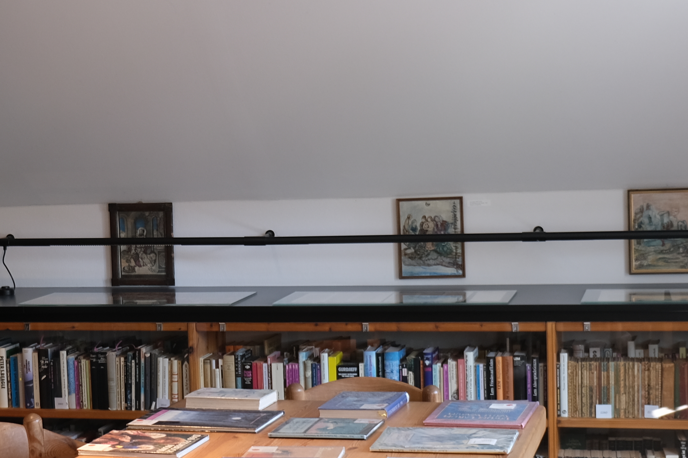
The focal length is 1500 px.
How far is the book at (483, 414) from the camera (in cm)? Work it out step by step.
Edges: (434, 409), (542, 411)
True span: about 27.8 cm
Span in pixels = sqrt((542 - 434)^2 + (411 - 409)^2) = 108 px
Depth = focal length * true span / span in pixels = 1500 * 27.8 / 108 = 386.1 cm
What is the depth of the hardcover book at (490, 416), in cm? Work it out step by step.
Edges: (431, 411), (544, 411)
True span: about 28.8 cm
Span in pixels = 544 - 431 = 113 px
Depth = focal length * true span / span in pixels = 1500 * 28.8 / 113 = 382.3 cm
